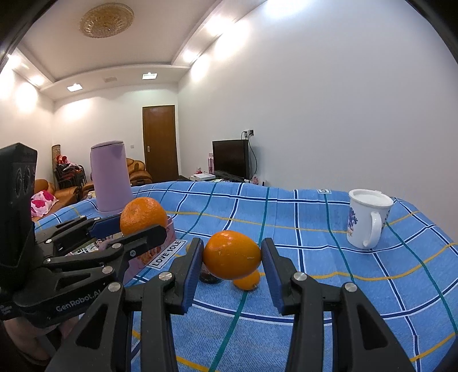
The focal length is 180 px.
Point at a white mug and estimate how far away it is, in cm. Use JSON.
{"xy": [369, 205], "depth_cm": 23.1}
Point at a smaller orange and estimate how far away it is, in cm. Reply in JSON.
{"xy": [248, 283], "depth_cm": 19.7}
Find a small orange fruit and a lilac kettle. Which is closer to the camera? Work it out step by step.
Small orange fruit: pixel (231, 256), depth ≈ 10.6 cm
Lilac kettle: pixel (108, 164), depth ≈ 42.8 cm
Comparison: 10.6 < 42.8
Answer: small orange fruit
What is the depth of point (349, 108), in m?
0.908
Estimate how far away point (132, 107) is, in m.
3.508
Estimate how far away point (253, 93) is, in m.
1.714
